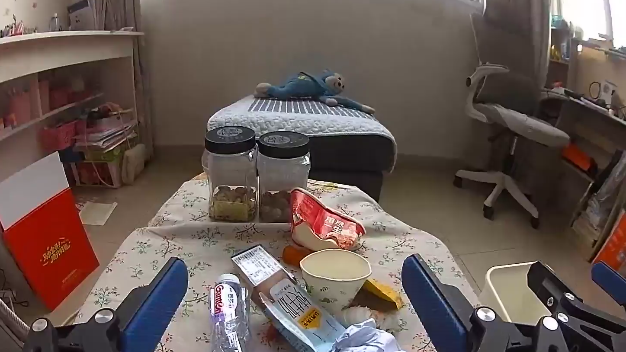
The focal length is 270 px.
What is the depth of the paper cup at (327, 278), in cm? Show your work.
Physical size ≈ 7.5 cm
Edge pixels: (312, 296), (352, 251)
Size in the image = √((352 − 312)² + (296 − 251)²) = 60 px
Depth = focal length × physical size ÷ size in the image = 270 × 7.5 ÷ 60 = 33.8 cm
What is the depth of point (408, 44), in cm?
115.6
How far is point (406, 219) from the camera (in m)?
1.003
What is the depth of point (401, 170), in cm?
143.9
